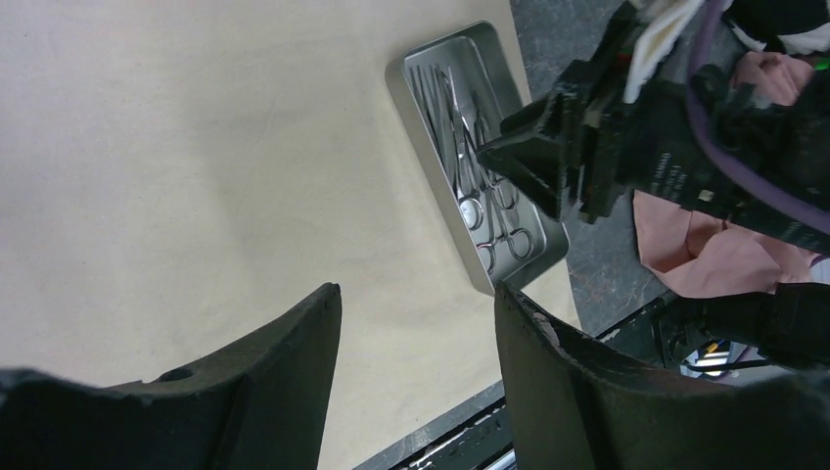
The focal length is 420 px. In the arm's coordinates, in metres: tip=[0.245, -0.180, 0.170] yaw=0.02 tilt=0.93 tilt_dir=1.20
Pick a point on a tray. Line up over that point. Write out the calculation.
Tray: pixel (453, 90)
Going straight down, the gripper lands at: (314, 253)
Error right in the picture: about 0.109 m
Error up in the picture: about 0.123 m
Picture right, in the arm's axes = (cos(yaw), sin(yaw)) = (cos(0.02), sin(0.02)) = (1.000, 0.020)
Picture up, in the arm's axes = (-sin(yaw), cos(yaw)) = (-0.020, 1.000)
Move = error right * picture right + error up * picture up = 0.109 * (1.000, 0.020) + 0.123 * (-0.020, 1.000) = (0.107, 0.125) m
Target = tip + move = (0.245, -0.180) + (0.107, 0.125) = (0.352, -0.055) m
Distance to move = sqrt(0.107^2 + 0.125^2) = 0.165 m
Lined up to begin with (within 0.02 m)? 0.165 >= 0.02, so no
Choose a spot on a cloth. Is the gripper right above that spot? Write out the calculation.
Cloth: pixel (710, 258)
Going straight down, the gripper lands at: (314, 253)
Error right in the picture: about 0.420 m
Error up in the picture: about -0.023 m
Picture right, in the arm's axes = (cos(yaw), sin(yaw)) = (cos(0.02), sin(0.02)) = (1.000, 0.020)
Picture up, in the arm's axes = (-sin(yaw), cos(yaw)) = (-0.020, 1.000)
Move = error right * picture right + error up * picture up = 0.420 * (1.000, 0.020) + (-0.023) * (-0.020, 1.000) = (0.420, -0.015) m
Target = tip + move = (0.245, -0.180) + (0.420, -0.015) = (0.665, -0.195) m
Distance to move = sqrt(0.420^2 + (-0.015)^2) = 0.420 m
Lined up (within 0.02 m)? 0.420 >= 0.02, so no
